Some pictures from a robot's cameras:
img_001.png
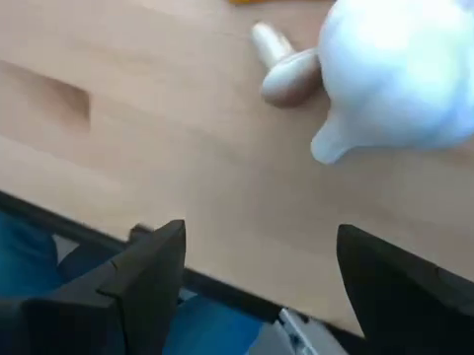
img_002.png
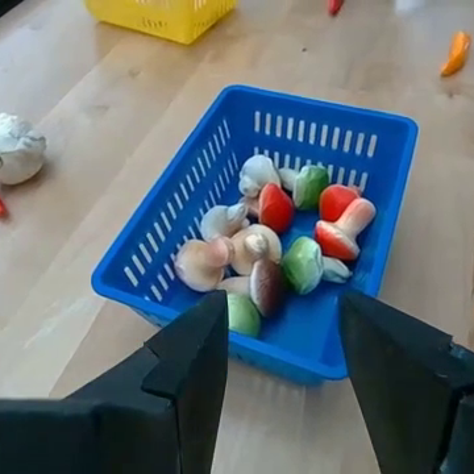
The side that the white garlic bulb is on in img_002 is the left.
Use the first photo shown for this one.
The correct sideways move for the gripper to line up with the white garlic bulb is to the right.
